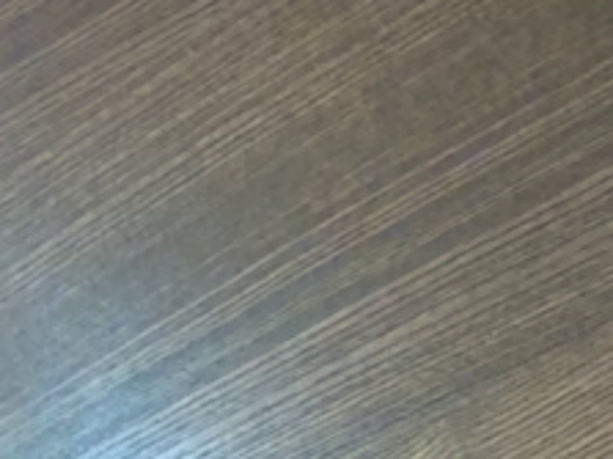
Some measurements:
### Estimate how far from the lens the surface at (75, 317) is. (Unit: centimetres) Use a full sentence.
The surface at (75, 317) sits 30.8 centimetres from the camera.

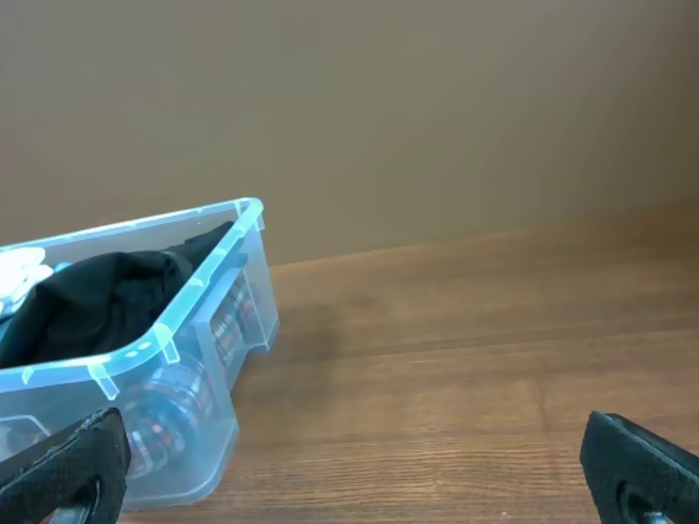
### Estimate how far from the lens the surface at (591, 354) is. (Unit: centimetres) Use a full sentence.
The surface at (591, 354) sits 36.5 centimetres from the camera.

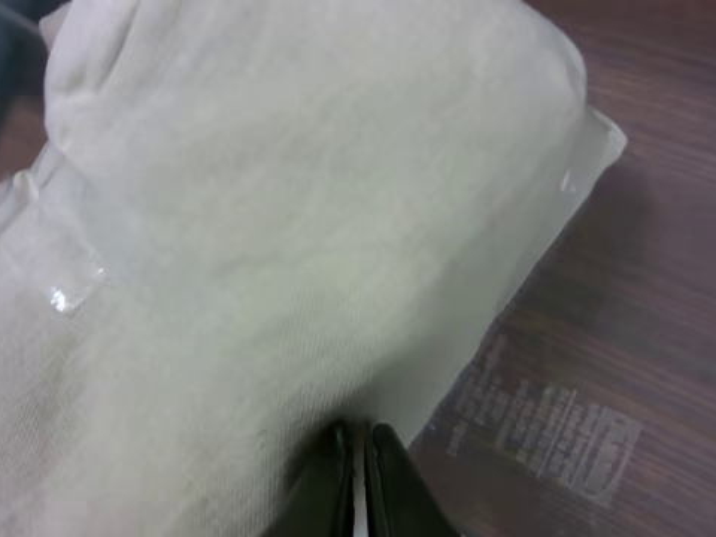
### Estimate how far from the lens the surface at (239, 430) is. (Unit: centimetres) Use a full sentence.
The surface at (239, 430) sits 8.5 centimetres from the camera.

